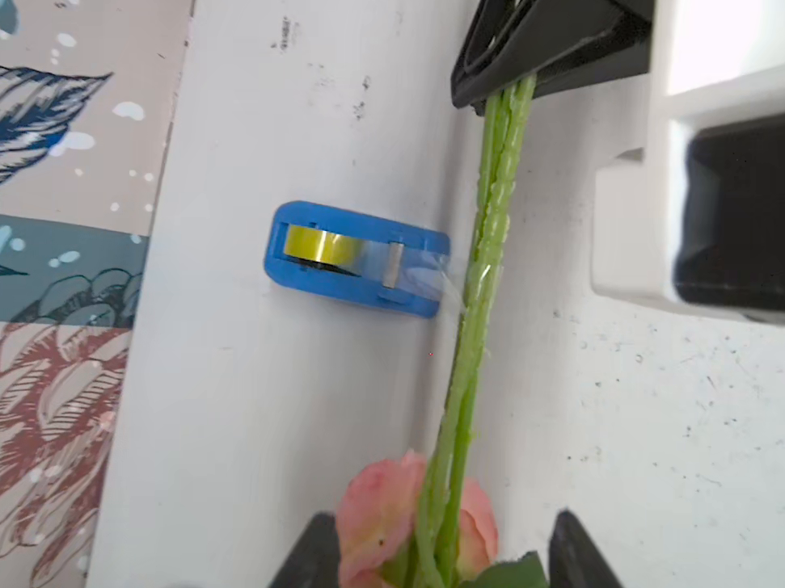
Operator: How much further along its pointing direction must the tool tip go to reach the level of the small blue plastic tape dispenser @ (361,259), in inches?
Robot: 9.3
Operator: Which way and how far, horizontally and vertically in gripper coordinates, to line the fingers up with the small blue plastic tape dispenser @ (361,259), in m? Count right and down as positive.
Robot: (-0.047, 0.084)
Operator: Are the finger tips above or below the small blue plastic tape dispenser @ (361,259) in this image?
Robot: below
